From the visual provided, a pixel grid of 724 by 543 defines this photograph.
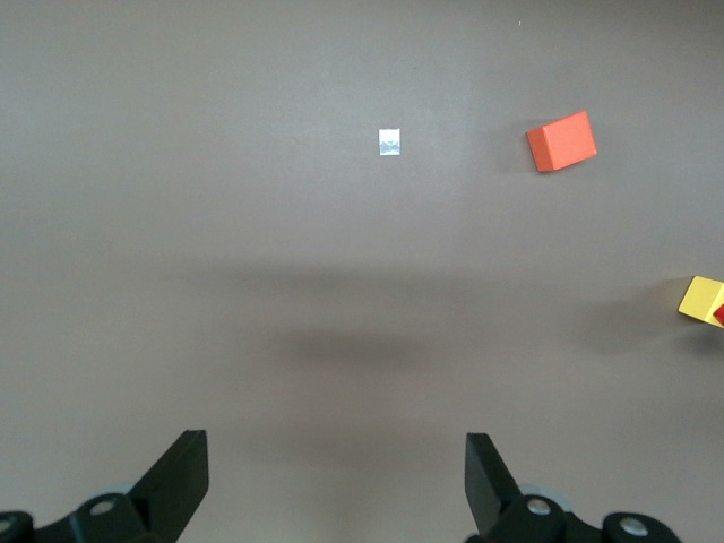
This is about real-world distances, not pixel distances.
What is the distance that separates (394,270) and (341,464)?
28.1cm

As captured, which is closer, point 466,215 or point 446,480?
point 466,215

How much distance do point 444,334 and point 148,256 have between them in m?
0.385

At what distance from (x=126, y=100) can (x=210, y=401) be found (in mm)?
387

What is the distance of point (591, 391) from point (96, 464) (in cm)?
68.3

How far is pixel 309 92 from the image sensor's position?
19.94 inches

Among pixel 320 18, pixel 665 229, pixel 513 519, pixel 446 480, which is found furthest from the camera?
pixel 446 480

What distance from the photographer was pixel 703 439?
599 mm

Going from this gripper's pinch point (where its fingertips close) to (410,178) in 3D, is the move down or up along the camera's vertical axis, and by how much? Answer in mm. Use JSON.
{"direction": "up", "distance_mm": 180}

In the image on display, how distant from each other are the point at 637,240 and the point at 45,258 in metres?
0.739

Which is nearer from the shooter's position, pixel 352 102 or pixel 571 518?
pixel 571 518

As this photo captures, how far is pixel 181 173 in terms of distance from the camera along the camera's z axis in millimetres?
524

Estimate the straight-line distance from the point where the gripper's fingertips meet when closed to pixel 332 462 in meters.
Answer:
0.480

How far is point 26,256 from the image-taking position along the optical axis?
0.543 m

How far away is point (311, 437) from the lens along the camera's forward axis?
595 millimetres

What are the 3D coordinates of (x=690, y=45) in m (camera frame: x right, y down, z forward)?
(0.372, -0.264, 0.498)

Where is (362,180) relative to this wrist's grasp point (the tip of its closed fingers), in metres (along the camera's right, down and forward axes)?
(0.007, -0.178, 0.363)

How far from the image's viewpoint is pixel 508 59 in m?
0.501

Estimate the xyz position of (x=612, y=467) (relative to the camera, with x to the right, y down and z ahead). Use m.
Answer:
(0.345, 0.267, 0.606)

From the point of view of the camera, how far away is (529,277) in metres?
0.552

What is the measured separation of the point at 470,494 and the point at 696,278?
56.2 cm

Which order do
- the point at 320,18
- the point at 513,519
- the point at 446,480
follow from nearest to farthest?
the point at 513,519
the point at 320,18
the point at 446,480

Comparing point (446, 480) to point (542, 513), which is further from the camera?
point (446, 480)

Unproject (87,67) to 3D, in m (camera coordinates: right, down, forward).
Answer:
(-0.319, -0.240, 0.499)

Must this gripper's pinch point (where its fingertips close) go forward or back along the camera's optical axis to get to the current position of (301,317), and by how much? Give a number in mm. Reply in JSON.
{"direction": "forward", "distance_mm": 396}

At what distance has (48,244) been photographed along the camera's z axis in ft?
1.771

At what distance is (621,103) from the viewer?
0.510m
